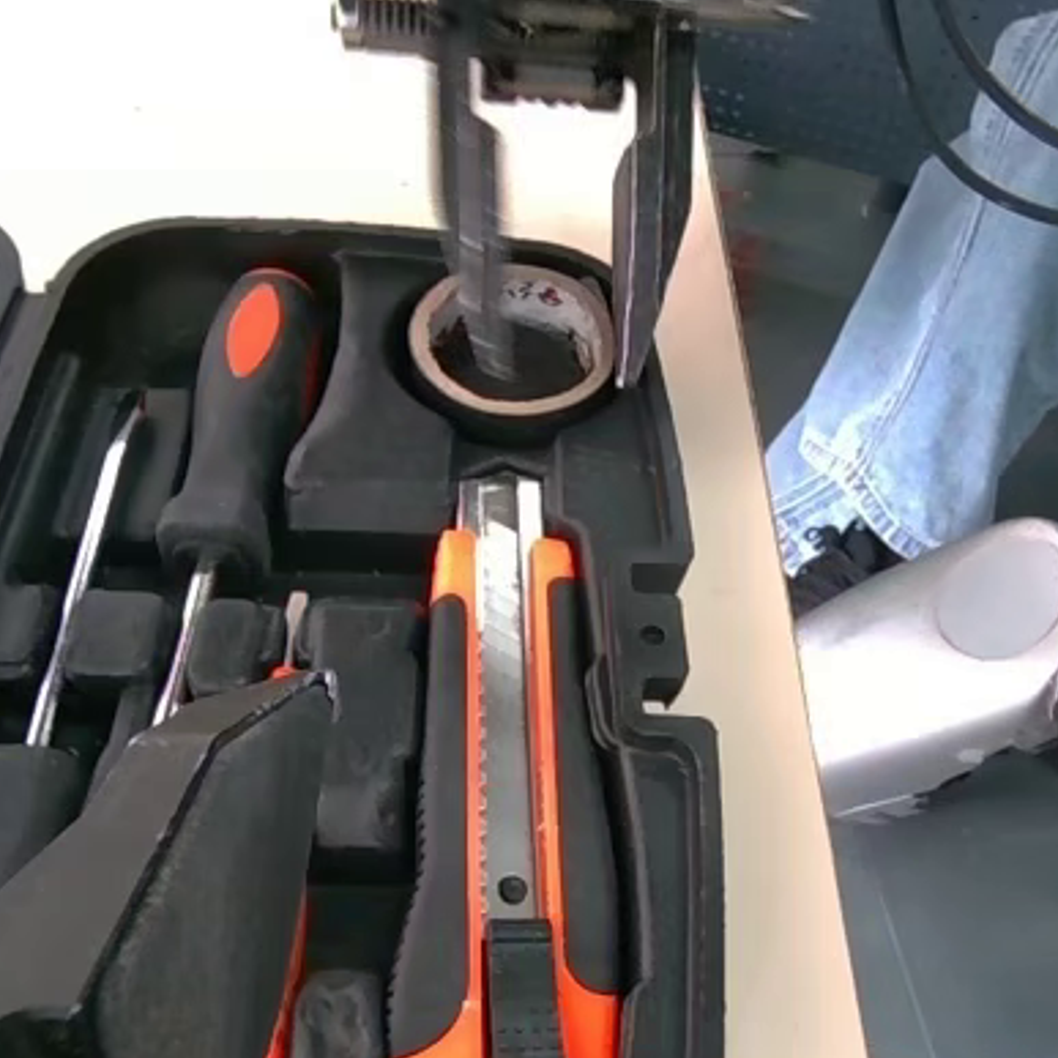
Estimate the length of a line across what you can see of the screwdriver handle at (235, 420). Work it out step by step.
Physical size ~ 2.2 cm
Opposite edges: (196, 410), (296, 436)
Apparent size = sqrt((296 - 196)**2 + (436 - 410)**2) = 103 px
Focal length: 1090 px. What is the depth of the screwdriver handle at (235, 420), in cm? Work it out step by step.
Depth = focal length * physical size / apparent size = 1090 * 2.2 / 103 = 23.3 cm
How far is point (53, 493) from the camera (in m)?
0.221
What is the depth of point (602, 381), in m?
0.246
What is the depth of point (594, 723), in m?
0.200
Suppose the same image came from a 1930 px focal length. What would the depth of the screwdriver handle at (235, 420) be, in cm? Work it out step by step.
Depth = focal length * physical size / apparent size = 1930 * 2.2 / 103 = 41.2 cm
